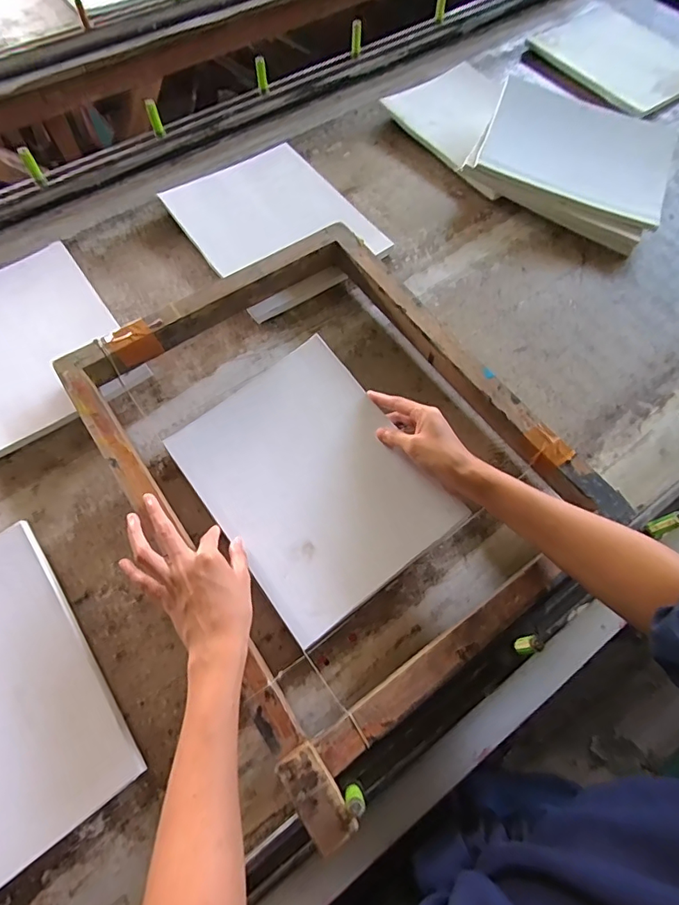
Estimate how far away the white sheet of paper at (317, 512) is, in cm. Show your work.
Edges: (229, 396), (386, 584)
Actual size ≈ 26.3 cm
Size in pixels = √((386 − 229)² + (584 − 396)²) = 245 px
Focal length ≈ 470 px
Distance = focal length × actual size ÷ size in pixels = 470 × 26.3 ÷ 245 = 50.5 cm
